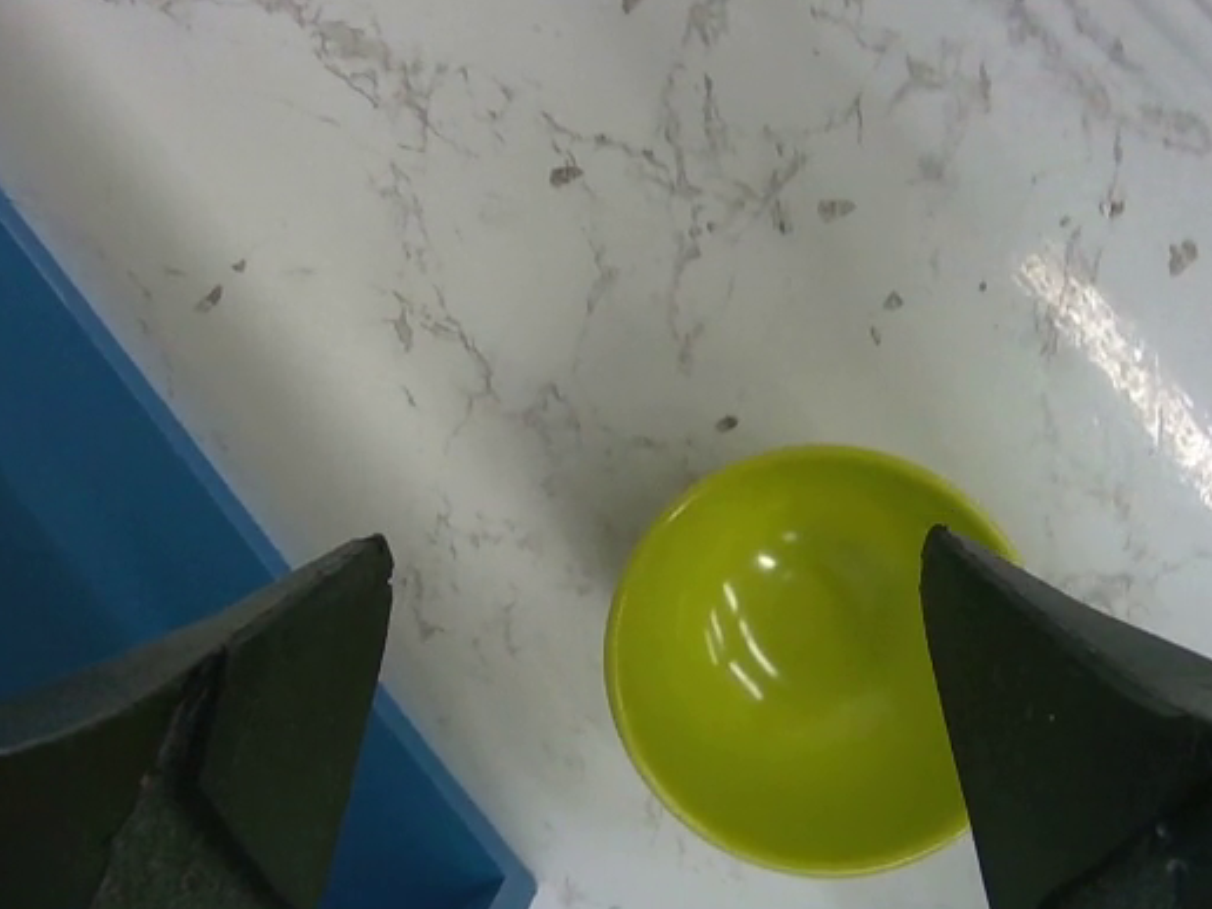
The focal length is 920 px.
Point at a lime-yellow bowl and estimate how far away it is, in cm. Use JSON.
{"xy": [769, 670], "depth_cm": 27.2}
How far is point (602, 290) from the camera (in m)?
0.29
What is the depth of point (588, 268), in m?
0.29
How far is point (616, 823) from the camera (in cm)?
30.1
